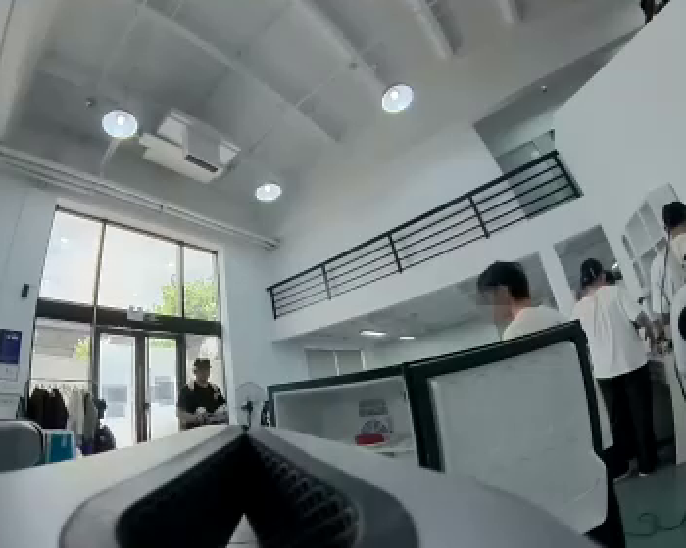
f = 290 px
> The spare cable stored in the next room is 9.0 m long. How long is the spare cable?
9.0 m
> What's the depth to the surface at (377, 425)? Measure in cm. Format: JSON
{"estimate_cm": 78}
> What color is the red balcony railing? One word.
Black
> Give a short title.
People in a bright, high-ceilinged workspace
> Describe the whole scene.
This is a bright, high-ceilinged indoor space with white walls, round hanging lights and a railed upper level. Several people are around the room, some at the right facing away and one near the tall glass doors at the left. Clothes hang on a rack by the windows, and dark-framed partitions stand in the middle.
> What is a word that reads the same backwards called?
A palindrome
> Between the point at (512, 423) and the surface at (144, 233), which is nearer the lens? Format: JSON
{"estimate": "point at (512, 423)"}
